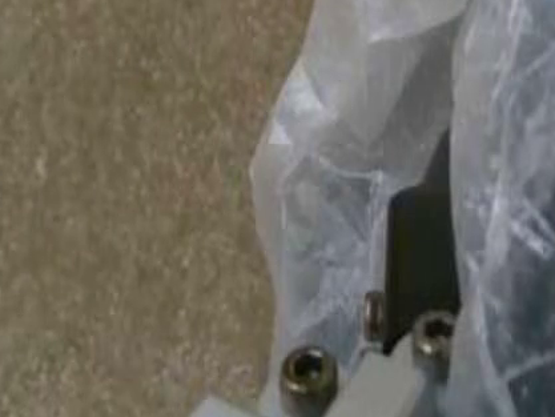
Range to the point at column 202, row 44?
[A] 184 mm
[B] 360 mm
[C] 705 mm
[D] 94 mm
[B]
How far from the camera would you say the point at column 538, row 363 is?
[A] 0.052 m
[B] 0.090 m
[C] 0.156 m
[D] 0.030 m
[B]
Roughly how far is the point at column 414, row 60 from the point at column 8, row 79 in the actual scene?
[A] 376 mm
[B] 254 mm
[B]
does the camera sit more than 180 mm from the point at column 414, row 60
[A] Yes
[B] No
[B]
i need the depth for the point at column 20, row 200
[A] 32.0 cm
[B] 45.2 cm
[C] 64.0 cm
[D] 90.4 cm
[A]
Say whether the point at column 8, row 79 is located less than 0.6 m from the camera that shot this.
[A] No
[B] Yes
[B]
